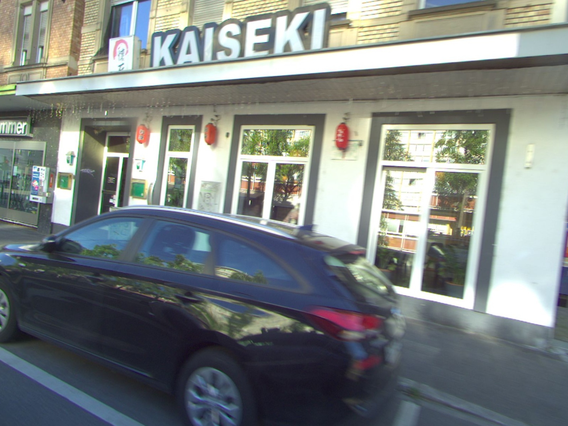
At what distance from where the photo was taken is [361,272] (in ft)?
8.55

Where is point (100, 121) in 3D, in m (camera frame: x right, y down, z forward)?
(-5.04, -2.41, 9.81)

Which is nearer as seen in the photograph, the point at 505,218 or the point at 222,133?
the point at 505,218

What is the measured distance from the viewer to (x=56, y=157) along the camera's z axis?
35.0ft

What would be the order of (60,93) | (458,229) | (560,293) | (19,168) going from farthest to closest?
(19,168) → (458,229) → (60,93) → (560,293)

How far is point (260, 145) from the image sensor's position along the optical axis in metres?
12.5

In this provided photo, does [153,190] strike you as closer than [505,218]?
No

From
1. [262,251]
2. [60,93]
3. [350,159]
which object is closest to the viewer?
[262,251]

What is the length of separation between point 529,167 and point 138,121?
28.0 feet

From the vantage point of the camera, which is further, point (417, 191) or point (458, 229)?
point (417, 191)

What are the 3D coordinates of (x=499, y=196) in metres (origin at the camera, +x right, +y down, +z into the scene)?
(3.25, -0.24, 5.23)

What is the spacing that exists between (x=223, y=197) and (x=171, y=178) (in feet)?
6.27

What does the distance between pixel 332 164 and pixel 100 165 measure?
7.59m

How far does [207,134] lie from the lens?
303 inches

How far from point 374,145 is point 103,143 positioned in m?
8.37

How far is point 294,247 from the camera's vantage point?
7.67ft

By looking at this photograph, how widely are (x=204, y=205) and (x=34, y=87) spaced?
547cm

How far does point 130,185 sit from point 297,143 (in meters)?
5.19

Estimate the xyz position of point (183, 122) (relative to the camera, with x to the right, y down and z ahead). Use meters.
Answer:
(-2.36, -2.06, 8.39)

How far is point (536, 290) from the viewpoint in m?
5.04

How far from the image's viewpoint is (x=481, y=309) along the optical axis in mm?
5278

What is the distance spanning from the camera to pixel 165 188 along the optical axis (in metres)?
8.59

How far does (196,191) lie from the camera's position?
8132mm
